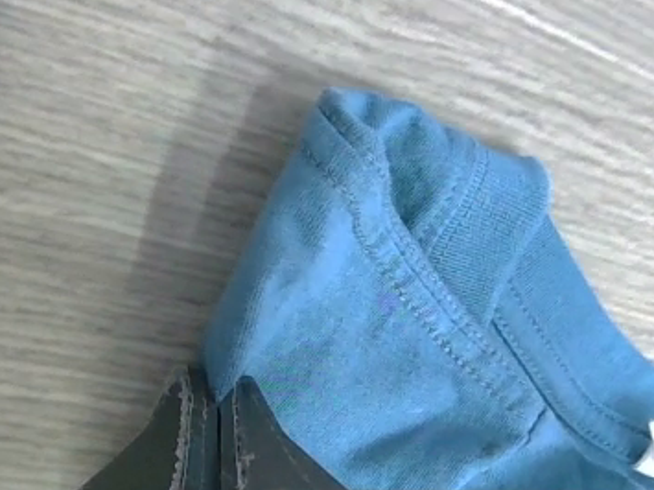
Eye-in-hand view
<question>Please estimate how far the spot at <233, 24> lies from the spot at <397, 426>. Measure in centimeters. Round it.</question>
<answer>9 centimeters</answer>
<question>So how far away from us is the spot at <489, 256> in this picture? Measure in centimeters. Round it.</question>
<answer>16 centimeters</answer>
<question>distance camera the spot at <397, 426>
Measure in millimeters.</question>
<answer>162 millimeters</answer>
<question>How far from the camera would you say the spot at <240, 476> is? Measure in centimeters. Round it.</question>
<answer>9 centimeters</answer>
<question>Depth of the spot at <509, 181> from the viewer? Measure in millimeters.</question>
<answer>161 millimeters</answer>
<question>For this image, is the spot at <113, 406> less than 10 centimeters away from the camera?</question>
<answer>No</answer>
